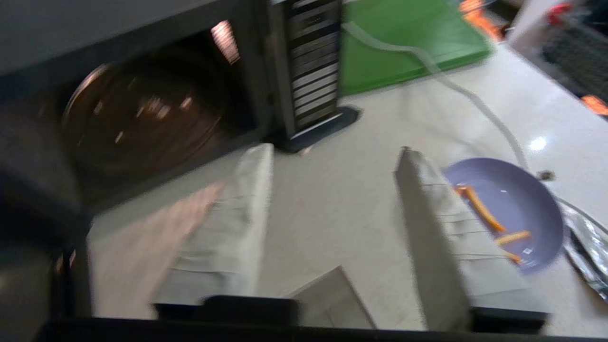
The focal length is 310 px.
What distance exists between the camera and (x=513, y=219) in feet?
1.576

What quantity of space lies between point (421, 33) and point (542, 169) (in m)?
0.380

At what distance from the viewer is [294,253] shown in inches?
18.29

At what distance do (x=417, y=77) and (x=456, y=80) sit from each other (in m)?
0.077

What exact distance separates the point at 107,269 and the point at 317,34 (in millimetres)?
464

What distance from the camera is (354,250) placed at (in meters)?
0.463

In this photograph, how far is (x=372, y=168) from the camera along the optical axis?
0.530 meters

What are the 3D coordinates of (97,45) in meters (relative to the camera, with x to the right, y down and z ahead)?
(-0.217, -0.131, 0.313)

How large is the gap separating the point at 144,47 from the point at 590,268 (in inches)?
25.89

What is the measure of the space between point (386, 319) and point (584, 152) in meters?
0.466

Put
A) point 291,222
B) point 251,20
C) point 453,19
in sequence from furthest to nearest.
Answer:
point 453,19
point 291,222
point 251,20

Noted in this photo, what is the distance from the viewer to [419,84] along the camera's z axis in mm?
622

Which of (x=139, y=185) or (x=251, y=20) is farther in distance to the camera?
(x=139, y=185)

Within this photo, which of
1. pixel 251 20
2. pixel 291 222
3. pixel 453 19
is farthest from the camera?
pixel 453 19

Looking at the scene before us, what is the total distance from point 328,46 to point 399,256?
311 millimetres

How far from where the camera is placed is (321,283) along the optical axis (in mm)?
438

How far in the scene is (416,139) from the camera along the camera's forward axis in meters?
0.559

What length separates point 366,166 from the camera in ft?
1.750

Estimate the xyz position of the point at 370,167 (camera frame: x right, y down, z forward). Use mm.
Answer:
(110, -9, 531)

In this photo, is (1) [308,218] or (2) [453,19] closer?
(1) [308,218]

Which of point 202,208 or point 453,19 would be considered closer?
point 202,208

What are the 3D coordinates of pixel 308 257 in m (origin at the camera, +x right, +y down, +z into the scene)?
(0.002, 0.127, 0.461)

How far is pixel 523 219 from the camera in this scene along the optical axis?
0.479 m
